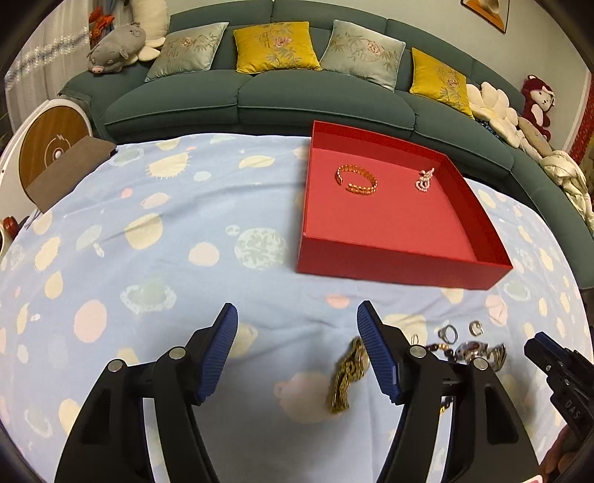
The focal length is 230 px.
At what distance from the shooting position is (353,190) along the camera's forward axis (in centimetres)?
28.1

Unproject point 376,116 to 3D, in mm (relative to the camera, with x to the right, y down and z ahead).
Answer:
(295, -507, 732)

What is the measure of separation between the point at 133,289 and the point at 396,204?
0.318m

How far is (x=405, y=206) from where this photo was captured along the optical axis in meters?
0.283

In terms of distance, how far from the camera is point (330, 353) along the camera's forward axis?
162 mm

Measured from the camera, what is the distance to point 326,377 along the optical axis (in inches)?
5.89

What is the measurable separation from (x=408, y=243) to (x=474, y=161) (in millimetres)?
972

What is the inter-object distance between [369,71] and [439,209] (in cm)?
103.9

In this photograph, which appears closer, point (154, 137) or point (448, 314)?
point (448, 314)

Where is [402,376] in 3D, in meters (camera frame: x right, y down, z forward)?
(0.036, 0.043, 0.065)

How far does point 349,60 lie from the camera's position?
85.4cm

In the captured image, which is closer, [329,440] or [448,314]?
[329,440]

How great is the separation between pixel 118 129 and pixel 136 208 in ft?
3.115

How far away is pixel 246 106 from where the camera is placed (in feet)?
2.378

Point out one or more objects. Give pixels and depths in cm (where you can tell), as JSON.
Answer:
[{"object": "brown box", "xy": [71, 167]}, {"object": "gold watch", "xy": [349, 375], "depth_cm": 14.9}, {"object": "gold bracelet", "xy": [356, 179]}, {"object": "red tray", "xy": [401, 268], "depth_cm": 18.3}, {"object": "green sofa", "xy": [260, 100], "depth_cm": 71.0}]

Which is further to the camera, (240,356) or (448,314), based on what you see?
(448,314)

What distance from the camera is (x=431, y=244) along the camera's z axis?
244mm

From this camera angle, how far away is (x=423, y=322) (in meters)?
0.180
